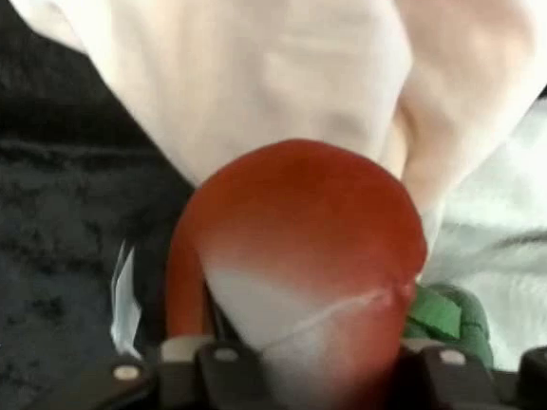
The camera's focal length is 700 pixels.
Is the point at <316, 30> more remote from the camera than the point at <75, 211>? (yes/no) no
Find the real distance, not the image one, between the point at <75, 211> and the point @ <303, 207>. 18 cm
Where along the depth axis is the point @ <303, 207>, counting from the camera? 15 cm
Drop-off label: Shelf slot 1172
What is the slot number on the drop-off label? Slot 1172
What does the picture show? A close-up of a shiny, rounded red object near the gripper, with pale fabric above it, dark cloth to the left and something green at the lower right.
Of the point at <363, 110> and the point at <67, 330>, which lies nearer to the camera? the point at <363, 110>
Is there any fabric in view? Yes, there is fabric in view.
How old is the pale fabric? The photo can't show how old the fabric is.
